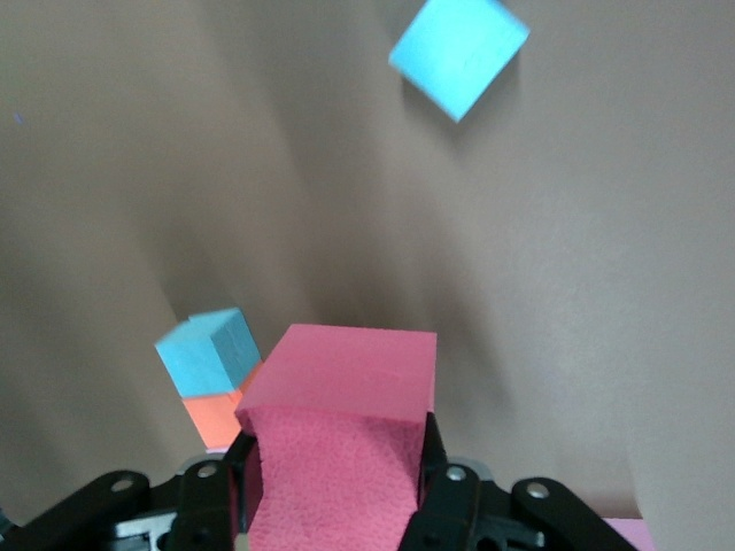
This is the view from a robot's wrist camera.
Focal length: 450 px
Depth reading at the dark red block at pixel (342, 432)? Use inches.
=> 5.0
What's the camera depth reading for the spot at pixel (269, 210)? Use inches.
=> 15.5
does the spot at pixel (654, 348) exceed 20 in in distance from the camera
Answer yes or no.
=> no
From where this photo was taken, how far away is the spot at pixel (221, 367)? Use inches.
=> 15.7
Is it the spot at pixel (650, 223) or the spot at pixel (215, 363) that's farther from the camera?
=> spot at pixel (215, 363)
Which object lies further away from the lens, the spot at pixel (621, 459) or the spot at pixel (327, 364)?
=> spot at pixel (621, 459)
